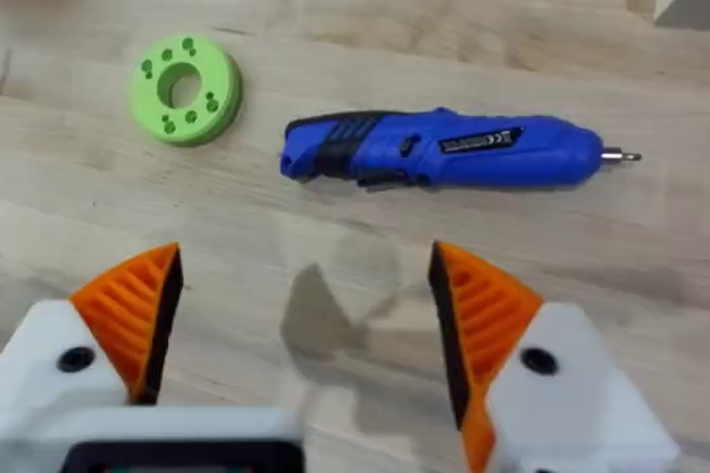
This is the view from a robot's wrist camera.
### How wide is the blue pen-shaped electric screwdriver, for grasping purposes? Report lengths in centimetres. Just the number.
4.6

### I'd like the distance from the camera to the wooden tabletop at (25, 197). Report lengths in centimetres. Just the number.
42.5

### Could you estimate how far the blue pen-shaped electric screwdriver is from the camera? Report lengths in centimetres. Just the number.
30.3

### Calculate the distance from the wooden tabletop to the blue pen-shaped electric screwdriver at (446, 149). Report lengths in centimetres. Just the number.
35.6

